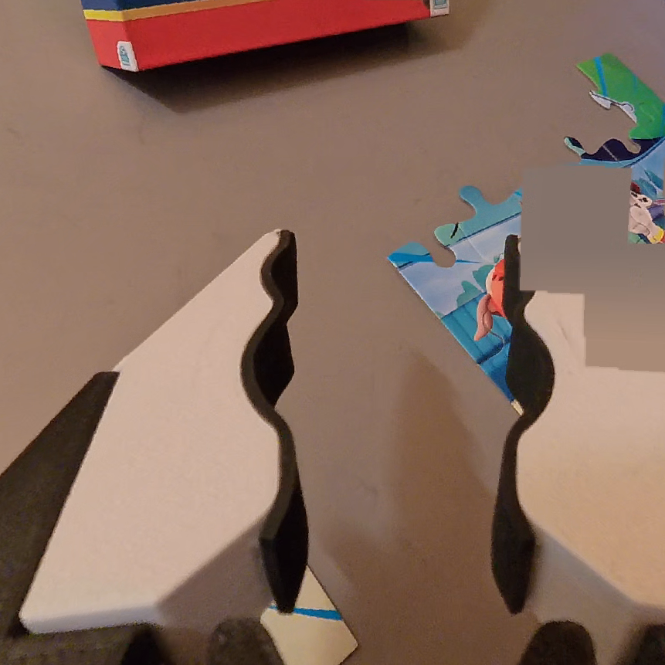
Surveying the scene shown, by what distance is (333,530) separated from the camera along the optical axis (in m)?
0.205

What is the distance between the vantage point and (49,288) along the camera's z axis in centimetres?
22.4

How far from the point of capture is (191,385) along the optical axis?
0.095 meters

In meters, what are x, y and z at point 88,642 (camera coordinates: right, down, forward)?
(-0.023, 0.030, 0.065)

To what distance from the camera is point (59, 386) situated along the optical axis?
0.686 ft

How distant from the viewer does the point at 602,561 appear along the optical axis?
0.065m

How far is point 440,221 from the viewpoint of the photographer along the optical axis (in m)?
0.284

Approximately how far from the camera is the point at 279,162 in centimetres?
27.8

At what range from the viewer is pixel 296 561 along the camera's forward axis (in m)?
0.076

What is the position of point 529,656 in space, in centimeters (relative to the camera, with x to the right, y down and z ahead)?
(1.9, 3.1, 5.8)

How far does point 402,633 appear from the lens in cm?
19.4
